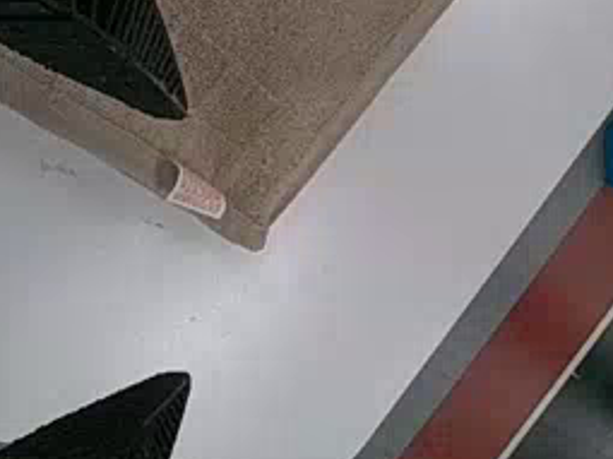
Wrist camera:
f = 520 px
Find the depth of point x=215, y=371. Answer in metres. 0.332 m
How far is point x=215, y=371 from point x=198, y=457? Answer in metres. 0.070 m
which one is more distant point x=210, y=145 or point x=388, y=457 point x=388, y=457
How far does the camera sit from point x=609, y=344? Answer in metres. 2.708 m
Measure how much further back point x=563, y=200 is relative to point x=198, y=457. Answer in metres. 1.502 m
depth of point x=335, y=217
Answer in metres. 0.325 m
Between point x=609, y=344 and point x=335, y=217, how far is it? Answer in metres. 2.998 m
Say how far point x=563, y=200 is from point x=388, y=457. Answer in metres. 1.211 m
